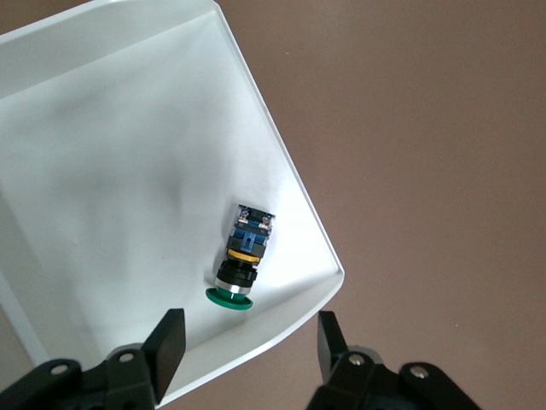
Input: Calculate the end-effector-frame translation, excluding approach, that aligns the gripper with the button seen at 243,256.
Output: Left: 0.014 metres / up: 0.007 metres.
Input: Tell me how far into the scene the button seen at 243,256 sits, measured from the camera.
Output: 0.268 metres.
